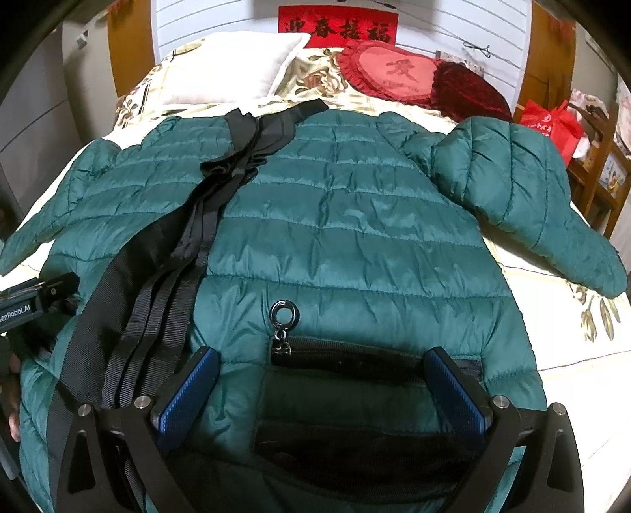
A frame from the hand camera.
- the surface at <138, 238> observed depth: 0.123 m
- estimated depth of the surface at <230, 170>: 0.195 m
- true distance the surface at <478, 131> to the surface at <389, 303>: 0.238 m
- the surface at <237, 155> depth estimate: 0.207 m
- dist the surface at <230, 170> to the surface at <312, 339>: 0.171 m
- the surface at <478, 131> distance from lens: 0.189 m
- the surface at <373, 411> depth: 0.091 m
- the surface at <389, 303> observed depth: 0.123 m
